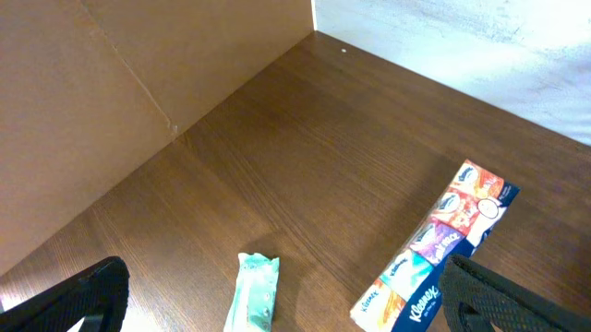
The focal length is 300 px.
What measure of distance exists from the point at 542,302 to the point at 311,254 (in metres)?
0.393

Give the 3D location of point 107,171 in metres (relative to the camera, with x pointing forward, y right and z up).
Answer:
(0.544, -0.345, -0.008)

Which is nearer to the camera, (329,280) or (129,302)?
(129,302)

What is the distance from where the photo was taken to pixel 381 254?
0.427m

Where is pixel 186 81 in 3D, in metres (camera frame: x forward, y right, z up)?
(0.562, -0.205, 0.160)

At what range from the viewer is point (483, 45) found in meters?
0.479

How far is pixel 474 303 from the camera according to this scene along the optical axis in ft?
0.247

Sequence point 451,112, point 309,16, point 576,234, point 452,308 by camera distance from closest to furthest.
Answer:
point 452,308, point 576,234, point 451,112, point 309,16

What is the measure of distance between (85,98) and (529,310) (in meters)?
0.553

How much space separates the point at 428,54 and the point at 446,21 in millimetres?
74

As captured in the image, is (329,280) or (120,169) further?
(120,169)

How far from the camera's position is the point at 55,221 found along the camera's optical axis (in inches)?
20.69

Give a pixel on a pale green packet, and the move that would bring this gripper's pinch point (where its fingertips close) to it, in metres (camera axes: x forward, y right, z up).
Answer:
(251, 290), offset (0.294, -0.057, -0.128)

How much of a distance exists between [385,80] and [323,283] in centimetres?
41.6

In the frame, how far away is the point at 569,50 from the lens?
40.4 cm

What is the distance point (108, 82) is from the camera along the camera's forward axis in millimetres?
463

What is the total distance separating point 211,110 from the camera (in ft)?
2.110

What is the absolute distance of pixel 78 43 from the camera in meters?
0.406
